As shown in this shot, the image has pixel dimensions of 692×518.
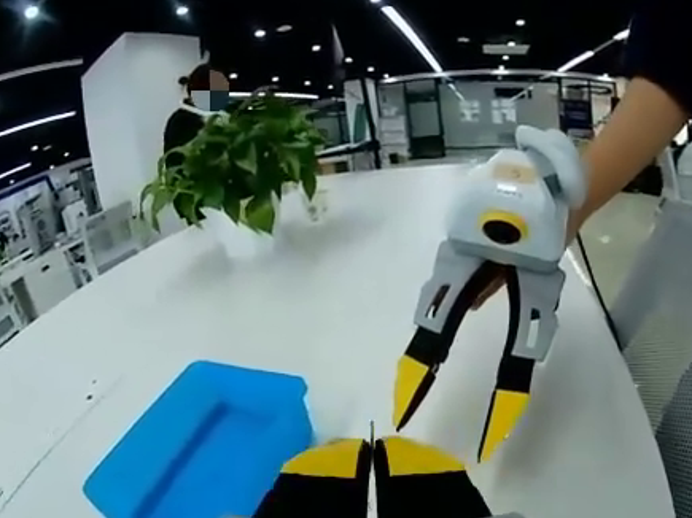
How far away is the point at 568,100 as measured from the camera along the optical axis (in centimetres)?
445.9

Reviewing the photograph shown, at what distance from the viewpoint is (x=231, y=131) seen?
60.8 centimetres

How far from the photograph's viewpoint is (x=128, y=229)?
7.442 ft

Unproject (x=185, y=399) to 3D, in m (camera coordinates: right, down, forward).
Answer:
(-0.143, 0.119, 0.252)

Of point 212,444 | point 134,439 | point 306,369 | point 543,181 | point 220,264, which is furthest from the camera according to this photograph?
point 220,264

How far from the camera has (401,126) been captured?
5.48 m

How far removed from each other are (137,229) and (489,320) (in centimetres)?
273.9

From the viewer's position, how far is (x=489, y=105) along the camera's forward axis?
498.3cm

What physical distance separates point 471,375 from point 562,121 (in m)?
6.22

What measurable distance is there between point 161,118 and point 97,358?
319.2 cm

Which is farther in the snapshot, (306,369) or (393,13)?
(393,13)

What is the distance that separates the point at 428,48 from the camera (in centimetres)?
470.8

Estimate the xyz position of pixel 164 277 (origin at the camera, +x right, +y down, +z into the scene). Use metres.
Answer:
(-0.419, 0.034, 0.694)

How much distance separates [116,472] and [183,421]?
8.3cm

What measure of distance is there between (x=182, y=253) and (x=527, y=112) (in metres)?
5.90

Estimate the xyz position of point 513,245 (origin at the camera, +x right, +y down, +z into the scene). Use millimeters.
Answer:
(96, -9, 178)

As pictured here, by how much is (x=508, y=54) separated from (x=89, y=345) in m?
6.47

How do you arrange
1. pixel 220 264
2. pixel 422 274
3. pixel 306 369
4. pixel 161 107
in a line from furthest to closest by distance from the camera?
pixel 161 107
pixel 220 264
pixel 422 274
pixel 306 369

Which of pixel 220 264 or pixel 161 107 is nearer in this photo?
pixel 220 264

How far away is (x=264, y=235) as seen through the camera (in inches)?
26.63

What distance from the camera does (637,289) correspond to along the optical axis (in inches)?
10.50

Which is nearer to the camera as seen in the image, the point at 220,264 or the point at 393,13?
the point at 220,264

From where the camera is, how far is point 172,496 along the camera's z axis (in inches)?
7.35
